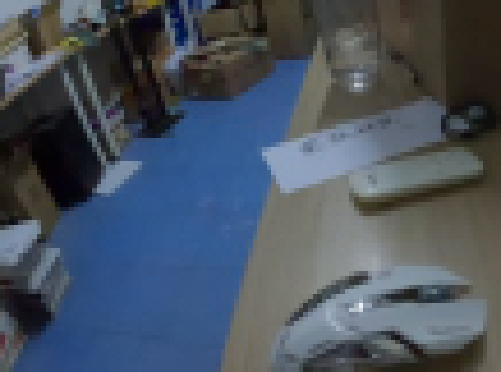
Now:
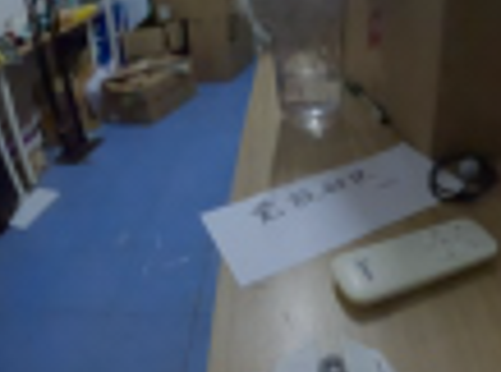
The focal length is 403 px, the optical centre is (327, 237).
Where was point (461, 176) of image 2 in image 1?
[468, 119]
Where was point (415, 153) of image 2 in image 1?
[435, 104]
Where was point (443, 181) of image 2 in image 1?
[452, 123]
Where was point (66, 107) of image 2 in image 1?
[147, 85]
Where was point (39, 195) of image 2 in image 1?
[122, 165]
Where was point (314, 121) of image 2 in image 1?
[357, 83]
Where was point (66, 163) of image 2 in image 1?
[149, 135]
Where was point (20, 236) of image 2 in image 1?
[104, 203]
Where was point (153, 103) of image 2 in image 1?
[232, 79]
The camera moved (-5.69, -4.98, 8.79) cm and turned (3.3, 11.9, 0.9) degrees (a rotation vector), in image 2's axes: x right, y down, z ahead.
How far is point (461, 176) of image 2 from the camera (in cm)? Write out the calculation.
In image 1: (468, 119)
Lens distortion: too large to triangulate
Depth by eye ≈ 34.3 cm
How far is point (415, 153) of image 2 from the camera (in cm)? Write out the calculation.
In image 1: (435, 104)
Lens distortion: too large to triangulate
Depth by eye ≈ 39.5 cm
